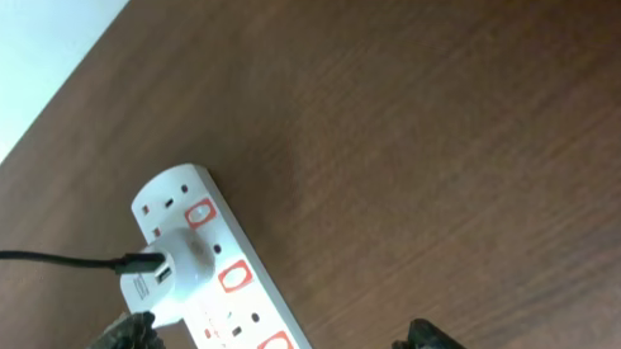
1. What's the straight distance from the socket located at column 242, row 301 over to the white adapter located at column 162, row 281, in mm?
54 millimeters
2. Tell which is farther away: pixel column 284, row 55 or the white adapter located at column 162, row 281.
Pixel column 284, row 55
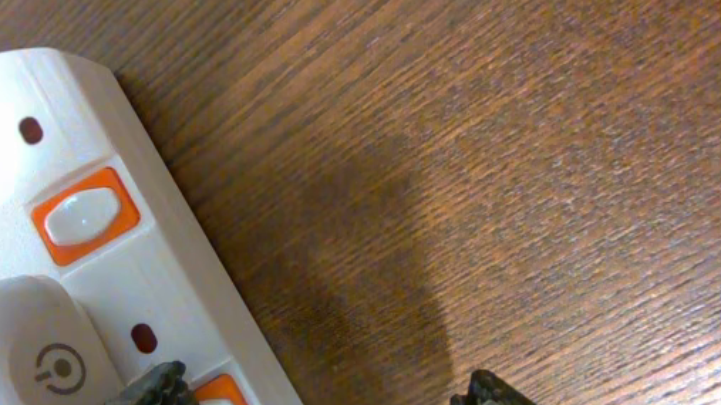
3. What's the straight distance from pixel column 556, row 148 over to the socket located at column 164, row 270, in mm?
91 millimeters
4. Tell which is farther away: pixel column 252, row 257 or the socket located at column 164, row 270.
Pixel column 252, row 257
